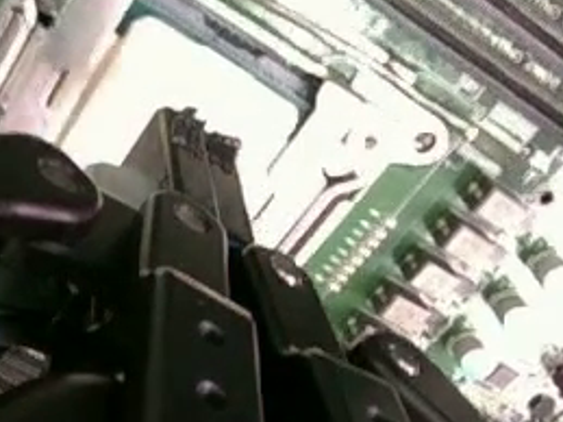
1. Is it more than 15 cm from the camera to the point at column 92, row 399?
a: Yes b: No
b
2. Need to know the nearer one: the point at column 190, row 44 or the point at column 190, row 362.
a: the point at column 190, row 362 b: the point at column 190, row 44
a
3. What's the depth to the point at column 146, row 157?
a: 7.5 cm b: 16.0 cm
b
